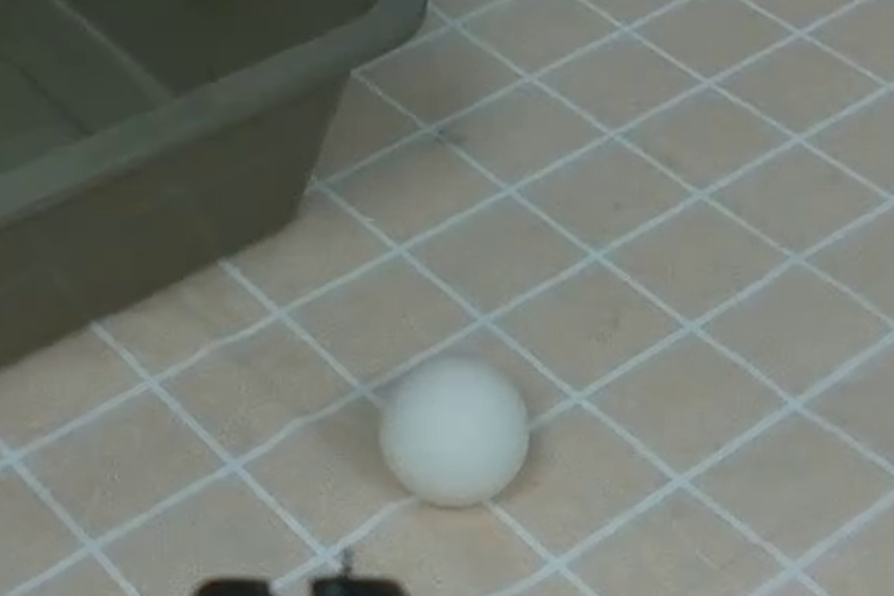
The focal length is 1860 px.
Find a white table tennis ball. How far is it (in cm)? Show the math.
Position in the image: (448, 419)
Edge pixels: (454, 357), (454, 506)
Span in pixels = 506 - 357 = 149 px
Real span ≈ 4.0 cm
Distance = focal length * real span / span in pixels = 1860 * 4.0 / 149 = 49.9 cm
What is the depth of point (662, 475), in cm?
53.0
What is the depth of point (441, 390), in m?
0.502
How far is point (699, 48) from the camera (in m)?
0.695
